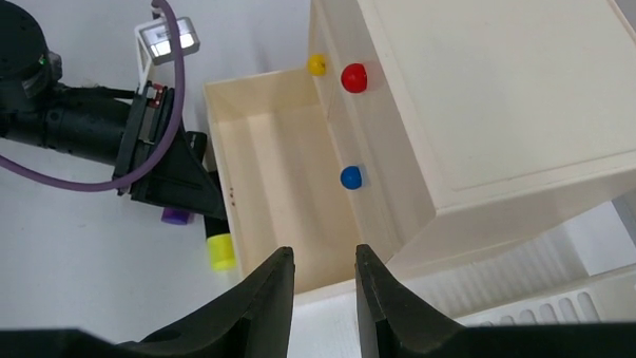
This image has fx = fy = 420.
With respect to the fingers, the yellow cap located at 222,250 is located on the left.
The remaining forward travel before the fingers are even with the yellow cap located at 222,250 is 0.141 m.
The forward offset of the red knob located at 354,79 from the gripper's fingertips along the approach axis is 0.149 m.
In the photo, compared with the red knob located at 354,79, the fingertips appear lower.
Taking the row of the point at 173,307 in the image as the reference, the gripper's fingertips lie above it.
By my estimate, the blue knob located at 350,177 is 0.327 m from the camera.
